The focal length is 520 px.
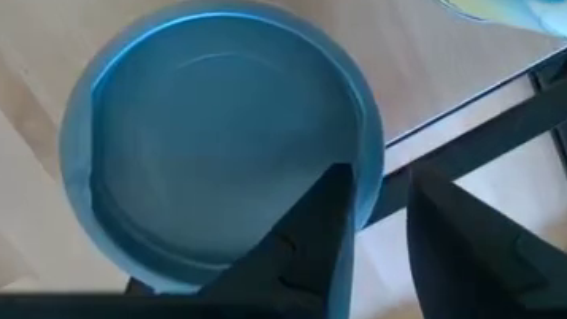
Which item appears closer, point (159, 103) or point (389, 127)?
point (159, 103)

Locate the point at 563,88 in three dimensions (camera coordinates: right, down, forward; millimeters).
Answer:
(74, -19, 129)

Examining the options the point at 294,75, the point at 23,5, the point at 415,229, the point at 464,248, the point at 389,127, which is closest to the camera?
the point at 464,248

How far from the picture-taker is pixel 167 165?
0.404ft

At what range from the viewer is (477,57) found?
15.9 centimetres

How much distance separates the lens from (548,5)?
8.6cm

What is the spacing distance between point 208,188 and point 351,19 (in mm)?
68

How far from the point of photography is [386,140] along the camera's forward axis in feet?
0.55

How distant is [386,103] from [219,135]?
2.53 inches

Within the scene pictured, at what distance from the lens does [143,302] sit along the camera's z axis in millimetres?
36

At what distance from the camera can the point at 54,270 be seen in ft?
1.12

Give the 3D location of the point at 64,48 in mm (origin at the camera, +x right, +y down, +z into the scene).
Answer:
(-63, -32, 150)

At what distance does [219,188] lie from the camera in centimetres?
12.5

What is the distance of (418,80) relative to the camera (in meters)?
0.16

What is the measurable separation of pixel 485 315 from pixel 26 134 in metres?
0.30

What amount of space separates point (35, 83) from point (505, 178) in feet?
0.97

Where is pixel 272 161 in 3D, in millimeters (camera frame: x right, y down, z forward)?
(-2, 0, 124)

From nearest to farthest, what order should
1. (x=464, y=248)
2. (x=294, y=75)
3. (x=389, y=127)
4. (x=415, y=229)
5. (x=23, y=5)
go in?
(x=464, y=248) → (x=415, y=229) → (x=294, y=75) → (x=23, y=5) → (x=389, y=127)

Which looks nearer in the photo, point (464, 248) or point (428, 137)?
point (464, 248)

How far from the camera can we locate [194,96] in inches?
4.71

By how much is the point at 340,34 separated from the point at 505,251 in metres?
0.10

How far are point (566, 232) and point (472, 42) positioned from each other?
26.7 centimetres

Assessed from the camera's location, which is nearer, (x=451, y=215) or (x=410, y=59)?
(x=451, y=215)
